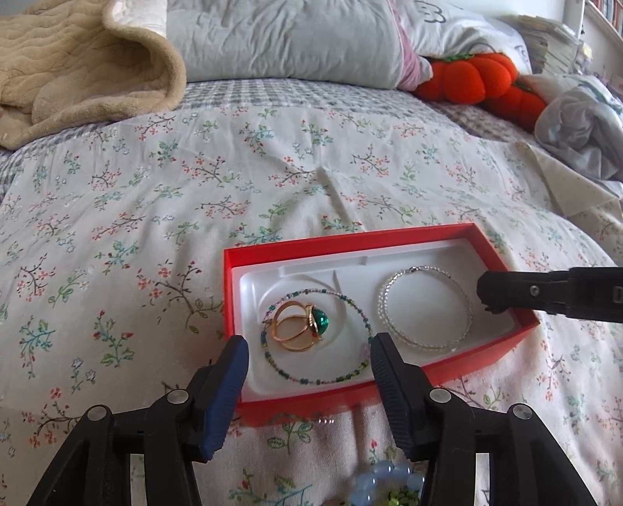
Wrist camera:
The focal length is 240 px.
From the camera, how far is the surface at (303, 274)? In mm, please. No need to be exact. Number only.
178

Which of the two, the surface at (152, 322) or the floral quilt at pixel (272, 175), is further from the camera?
floral quilt at pixel (272, 175)

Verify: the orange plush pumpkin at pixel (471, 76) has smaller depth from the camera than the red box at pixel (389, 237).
no

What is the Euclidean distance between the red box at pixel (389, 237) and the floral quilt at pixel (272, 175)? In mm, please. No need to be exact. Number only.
212

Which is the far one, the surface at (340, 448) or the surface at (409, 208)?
surface at (409, 208)

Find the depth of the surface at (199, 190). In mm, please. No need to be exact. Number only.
312

